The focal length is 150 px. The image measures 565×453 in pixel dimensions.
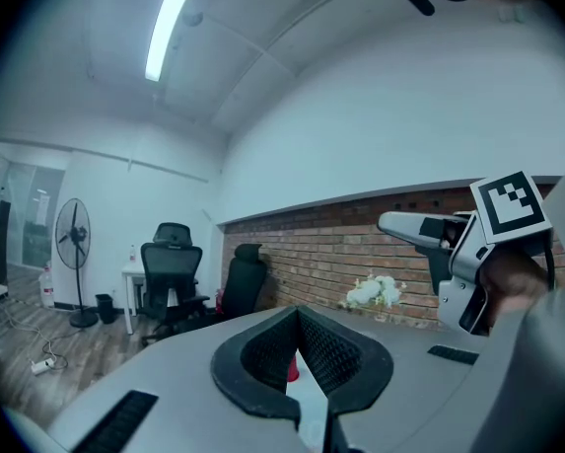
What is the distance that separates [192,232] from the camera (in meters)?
2.16

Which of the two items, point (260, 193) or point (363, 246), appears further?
point (260, 193)

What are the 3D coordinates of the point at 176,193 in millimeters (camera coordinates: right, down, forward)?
(-1628, -504, 2031)

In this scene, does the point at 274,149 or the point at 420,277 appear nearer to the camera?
the point at 420,277

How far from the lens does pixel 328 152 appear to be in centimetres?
86.7

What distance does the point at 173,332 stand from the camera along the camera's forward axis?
114.7 centimetres

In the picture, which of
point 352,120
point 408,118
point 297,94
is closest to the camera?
point 408,118

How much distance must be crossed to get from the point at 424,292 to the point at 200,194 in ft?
9.20

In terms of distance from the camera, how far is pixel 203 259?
2210 mm

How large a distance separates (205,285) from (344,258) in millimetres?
2198

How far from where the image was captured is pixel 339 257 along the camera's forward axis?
34.06 inches

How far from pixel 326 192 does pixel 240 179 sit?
4.362 ft

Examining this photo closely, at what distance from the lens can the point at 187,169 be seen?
2.15 meters

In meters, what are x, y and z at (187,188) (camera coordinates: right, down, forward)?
(-1.499, -0.613, 2.151)

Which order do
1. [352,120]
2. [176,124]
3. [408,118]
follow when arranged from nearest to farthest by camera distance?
[408,118], [352,120], [176,124]

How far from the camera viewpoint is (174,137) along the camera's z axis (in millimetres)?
1977

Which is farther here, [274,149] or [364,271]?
[274,149]

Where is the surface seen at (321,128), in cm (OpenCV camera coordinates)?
(26.9, -69.9, 93.9)

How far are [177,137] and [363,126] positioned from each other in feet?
8.85

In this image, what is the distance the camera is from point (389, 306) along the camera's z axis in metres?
0.37

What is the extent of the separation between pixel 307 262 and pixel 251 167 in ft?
3.98

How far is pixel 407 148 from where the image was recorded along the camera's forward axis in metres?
0.52

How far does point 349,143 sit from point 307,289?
3.254 feet
